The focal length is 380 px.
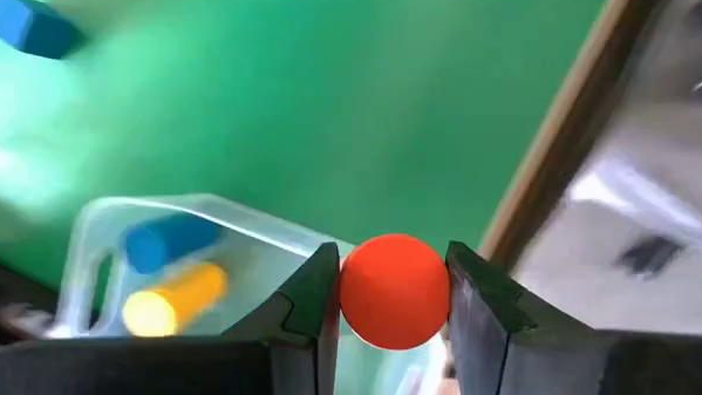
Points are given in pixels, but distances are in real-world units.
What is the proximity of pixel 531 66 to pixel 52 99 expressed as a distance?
32.1 centimetres

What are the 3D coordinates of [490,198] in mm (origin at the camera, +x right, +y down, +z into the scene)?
(87, 1, 235)

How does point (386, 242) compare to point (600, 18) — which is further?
point (600, 18)

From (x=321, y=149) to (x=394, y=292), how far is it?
166 mm

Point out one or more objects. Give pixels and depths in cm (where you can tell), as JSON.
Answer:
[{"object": "round orange-red block", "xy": [394, 291], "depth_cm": 9.1}, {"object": "clear plastic bin", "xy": [94, 237]}]

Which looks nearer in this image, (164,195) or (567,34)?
(567,34)

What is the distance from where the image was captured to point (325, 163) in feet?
0.81

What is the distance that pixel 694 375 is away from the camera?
3.6 centimetres

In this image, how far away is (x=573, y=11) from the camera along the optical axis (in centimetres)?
21.3

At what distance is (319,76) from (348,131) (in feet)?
0.13

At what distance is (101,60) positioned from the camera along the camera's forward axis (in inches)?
10.19

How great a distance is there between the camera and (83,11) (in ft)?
0.84

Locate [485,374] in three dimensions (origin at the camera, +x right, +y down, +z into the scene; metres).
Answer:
(0.026, 0.034, 0.072)

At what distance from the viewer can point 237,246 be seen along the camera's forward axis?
0.854ft

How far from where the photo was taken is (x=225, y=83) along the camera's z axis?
0.816 ft

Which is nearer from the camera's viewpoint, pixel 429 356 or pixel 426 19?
pixel 426 19

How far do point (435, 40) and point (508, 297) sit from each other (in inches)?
7.55

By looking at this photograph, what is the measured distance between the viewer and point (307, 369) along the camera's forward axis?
66mm
